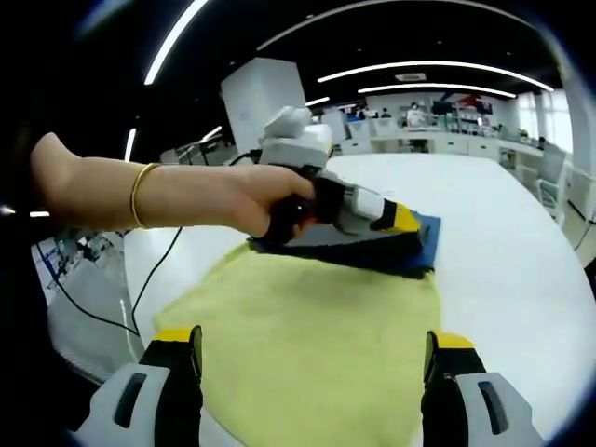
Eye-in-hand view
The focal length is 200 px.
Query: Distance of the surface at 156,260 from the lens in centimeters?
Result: 44.7 cm.
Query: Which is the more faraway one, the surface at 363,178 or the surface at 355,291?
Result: The surface at 363,178.
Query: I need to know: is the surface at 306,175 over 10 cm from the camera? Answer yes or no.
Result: Yes.
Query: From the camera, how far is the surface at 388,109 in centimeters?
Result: 513.0 cm.
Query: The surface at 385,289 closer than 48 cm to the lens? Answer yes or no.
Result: Yes.
